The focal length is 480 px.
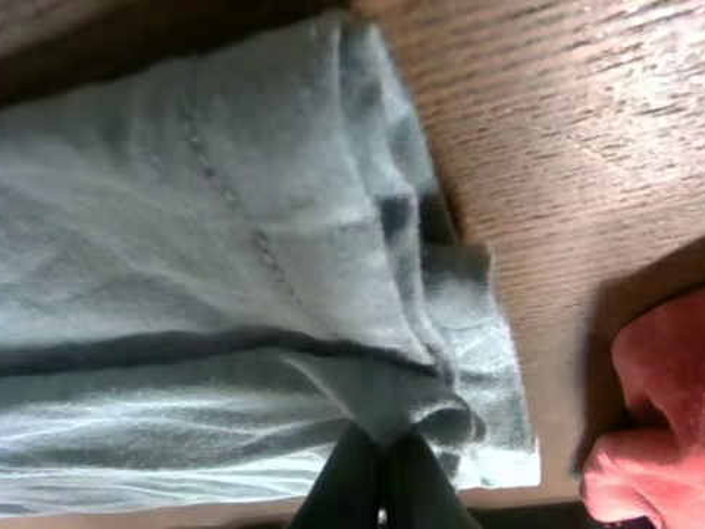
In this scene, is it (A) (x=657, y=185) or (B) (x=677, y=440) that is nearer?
(A) (x=657, y=185)

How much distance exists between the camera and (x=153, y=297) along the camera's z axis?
88 millimetres

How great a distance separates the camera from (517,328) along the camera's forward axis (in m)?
0.103

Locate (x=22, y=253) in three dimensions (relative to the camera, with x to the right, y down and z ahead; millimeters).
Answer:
(-53, -2, 80)

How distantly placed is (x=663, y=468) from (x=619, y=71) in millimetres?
85

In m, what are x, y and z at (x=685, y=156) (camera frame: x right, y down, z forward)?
(0.047, -0.015, 0.064)

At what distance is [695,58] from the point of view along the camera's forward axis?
0.173 ft

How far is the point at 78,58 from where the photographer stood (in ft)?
0.183

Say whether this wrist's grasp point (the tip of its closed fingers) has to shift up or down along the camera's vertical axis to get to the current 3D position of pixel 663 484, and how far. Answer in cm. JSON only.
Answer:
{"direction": "down", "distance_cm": 2.2}

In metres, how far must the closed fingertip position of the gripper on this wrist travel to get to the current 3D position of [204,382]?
0.038

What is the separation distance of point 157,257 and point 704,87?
0.264ft

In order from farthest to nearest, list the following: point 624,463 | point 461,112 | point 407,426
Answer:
point 624,463 > point 407,426 > point 461,112

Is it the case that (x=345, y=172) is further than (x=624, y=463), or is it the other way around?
(x=624, y=463)

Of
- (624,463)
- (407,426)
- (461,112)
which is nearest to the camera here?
(461,112)

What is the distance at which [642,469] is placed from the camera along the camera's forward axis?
108 mm

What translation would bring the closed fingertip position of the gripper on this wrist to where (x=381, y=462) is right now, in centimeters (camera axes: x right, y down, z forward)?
(-0.1, -0.2, -1.7)

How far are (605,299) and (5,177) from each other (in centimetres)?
10.3

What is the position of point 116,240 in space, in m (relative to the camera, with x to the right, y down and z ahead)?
(-0.036, -0.004, 0.076)

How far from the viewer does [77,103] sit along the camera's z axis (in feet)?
0.191

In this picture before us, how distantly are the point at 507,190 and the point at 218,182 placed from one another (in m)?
0.041

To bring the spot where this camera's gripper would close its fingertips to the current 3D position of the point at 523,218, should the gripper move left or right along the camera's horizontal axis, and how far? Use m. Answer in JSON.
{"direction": "right", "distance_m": 0.022}

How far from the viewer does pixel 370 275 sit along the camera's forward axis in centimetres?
7.6

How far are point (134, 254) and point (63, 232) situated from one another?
10 millimetres

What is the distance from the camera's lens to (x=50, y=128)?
60mm

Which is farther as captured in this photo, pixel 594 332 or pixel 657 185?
pixel 594 332

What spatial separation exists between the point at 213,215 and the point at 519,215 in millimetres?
46

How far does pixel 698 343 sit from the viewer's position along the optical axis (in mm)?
84
